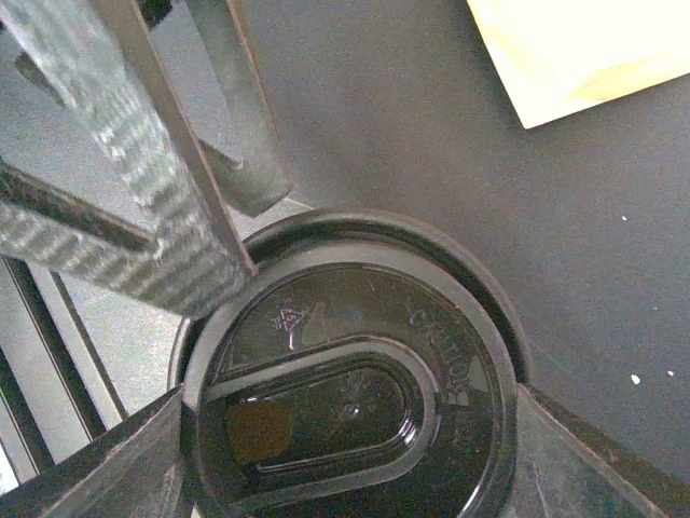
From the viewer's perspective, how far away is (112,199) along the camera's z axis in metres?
0.22

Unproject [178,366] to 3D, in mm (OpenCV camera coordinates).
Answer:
(-36, 23, 92)

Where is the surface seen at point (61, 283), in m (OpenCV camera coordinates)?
(-0.143, 0.012, 0.215)

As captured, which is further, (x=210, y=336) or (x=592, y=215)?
(x=592, y=215)

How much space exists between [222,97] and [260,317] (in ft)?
0.57

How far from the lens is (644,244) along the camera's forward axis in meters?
0.21

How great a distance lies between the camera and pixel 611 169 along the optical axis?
215mm

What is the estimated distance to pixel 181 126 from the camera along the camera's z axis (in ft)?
0.20

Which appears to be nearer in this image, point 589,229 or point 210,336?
point 210,336

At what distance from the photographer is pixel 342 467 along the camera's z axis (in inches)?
3.37

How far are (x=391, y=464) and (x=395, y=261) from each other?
0.04 m

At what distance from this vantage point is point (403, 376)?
0.285 feet

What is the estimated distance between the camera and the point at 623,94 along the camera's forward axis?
0.21m

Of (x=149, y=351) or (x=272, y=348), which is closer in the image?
(x=272, y=348)

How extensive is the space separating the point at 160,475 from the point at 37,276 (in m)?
0.19

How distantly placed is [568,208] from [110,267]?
213mm

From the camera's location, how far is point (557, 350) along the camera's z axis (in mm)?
205

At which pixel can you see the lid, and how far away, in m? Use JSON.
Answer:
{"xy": [345, 399], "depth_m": 0.089}
